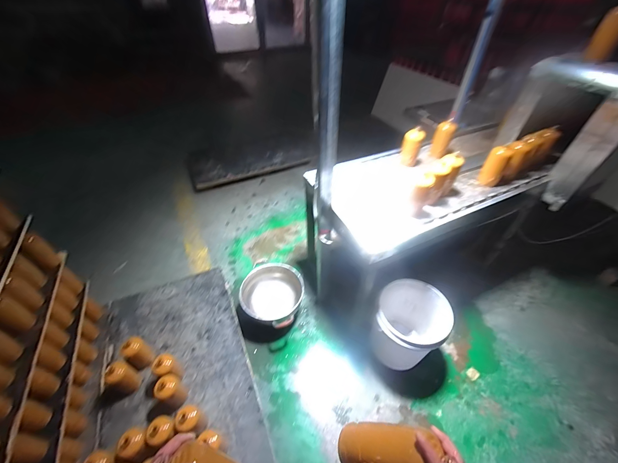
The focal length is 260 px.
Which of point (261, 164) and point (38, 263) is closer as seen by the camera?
point (38, 263)

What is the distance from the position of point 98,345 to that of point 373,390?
130.8cm

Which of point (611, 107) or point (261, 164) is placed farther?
point (261, 164)

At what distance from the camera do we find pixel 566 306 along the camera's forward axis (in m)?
1.526

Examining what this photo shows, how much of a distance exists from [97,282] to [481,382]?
83.76 inches

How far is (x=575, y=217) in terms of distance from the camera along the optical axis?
1437mm

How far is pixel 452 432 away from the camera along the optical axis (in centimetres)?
110.4

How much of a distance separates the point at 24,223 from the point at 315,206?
107.1 cm

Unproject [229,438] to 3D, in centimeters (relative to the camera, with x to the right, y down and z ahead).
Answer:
(-30.7, 79.9, 101.7)

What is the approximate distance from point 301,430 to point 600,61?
1.870 m

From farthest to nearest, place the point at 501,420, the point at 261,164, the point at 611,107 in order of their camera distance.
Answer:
1. the point at 261,164
2. the point at 501,420
3. the point at 611,107

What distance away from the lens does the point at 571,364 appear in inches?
50.84

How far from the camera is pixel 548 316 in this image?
149.1cm

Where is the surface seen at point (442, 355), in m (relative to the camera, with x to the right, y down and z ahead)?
(0.649, 0.605, 1.285)

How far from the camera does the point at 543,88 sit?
3.597ft

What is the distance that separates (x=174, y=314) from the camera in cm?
136.4

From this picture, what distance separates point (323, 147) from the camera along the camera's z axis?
877mm

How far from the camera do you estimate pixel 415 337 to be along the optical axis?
1377 mm

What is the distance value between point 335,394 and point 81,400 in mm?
1082

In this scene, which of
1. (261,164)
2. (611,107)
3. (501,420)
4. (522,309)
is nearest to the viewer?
(611,107)

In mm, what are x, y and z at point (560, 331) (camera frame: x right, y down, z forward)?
(1362, 540, 1427)

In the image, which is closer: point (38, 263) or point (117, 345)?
point (38, 263)

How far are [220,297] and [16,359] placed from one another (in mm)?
743
